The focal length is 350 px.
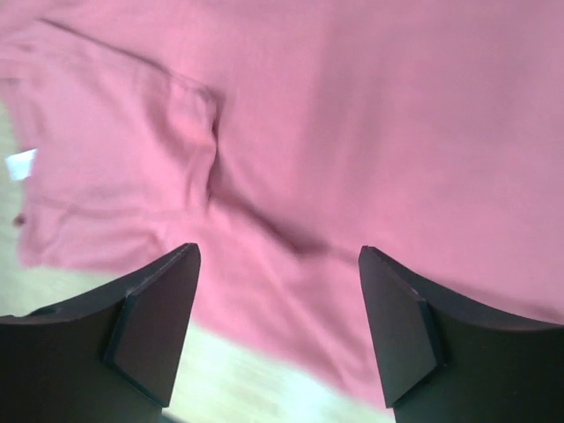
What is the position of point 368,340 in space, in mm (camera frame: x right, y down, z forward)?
(74, 112, 297)

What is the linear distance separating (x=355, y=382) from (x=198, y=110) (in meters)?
0.278

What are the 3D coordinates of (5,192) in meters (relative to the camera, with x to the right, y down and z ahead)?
(-0.328, -0.022, 0.404)

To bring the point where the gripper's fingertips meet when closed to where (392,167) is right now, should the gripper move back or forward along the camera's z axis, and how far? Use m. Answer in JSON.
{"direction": "forward", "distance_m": 0.103}

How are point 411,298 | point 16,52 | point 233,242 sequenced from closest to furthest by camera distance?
point 411,298 → point 233,242 → point 16,52

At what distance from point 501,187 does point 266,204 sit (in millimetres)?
174

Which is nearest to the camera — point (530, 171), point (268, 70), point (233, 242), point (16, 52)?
point (530, 171)

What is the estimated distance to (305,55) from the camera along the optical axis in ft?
0.823

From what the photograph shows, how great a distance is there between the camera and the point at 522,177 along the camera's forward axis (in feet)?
0.745

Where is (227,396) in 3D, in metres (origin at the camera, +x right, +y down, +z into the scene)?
(-0.060, 0.201, 0.372)

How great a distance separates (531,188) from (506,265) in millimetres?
57

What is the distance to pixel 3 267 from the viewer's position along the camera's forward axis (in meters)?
0.444

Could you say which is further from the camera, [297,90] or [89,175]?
[89,175]

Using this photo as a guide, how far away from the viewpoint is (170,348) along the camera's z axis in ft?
0.374

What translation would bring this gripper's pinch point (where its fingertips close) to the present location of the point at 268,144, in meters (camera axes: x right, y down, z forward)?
(-0.009, -0.072, 0.128)

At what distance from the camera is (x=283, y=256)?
0.301 meters

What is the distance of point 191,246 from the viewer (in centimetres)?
14.1

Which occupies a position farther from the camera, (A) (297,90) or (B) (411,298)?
(A) (297,90)

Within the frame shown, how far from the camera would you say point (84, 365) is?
65 mm

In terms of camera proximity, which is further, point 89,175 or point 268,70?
point 89,175

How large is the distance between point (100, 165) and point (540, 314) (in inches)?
15.74

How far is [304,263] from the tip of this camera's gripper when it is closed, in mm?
150

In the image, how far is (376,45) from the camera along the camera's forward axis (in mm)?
234

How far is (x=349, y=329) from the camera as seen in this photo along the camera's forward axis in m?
0.300

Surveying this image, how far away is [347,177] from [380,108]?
0.180ft

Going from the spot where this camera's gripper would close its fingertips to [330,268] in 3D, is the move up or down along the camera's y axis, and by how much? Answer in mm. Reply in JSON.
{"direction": "down", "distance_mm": 30}

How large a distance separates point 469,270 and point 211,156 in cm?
22.4
